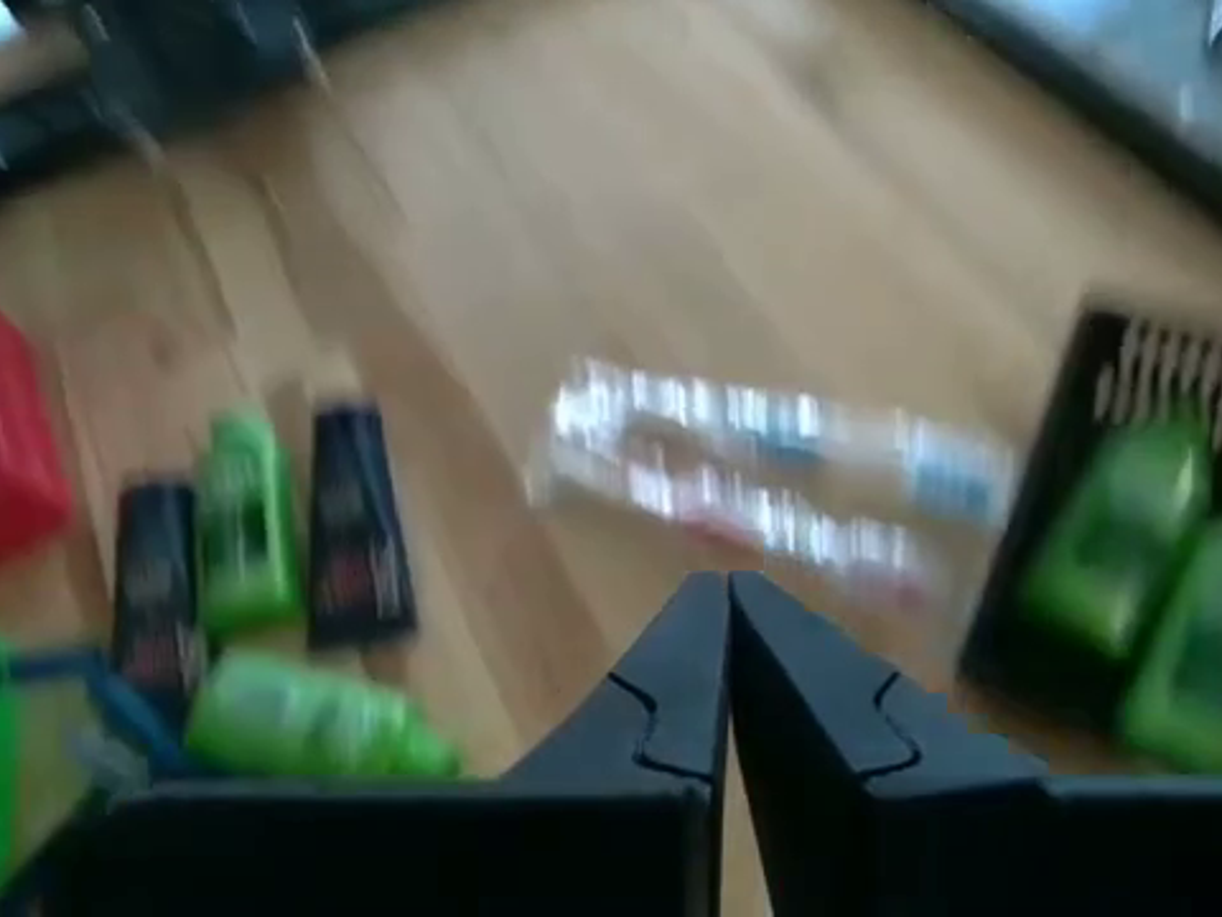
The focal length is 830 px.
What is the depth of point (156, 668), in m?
0.313
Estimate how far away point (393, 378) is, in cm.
38.2
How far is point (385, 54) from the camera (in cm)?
49.9
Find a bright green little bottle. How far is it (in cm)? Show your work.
Position in the image: (248, 523)
Edges: (198, 527), (292, 518)
Size in the image = √((292 − 198)² + (527 − 518)²) = 94 px
Actual size ≈ 3.6 cm
Distance from the camera = focal length × actual size / size in the image = 830 × 3.6 / 94 = 31.8 cm
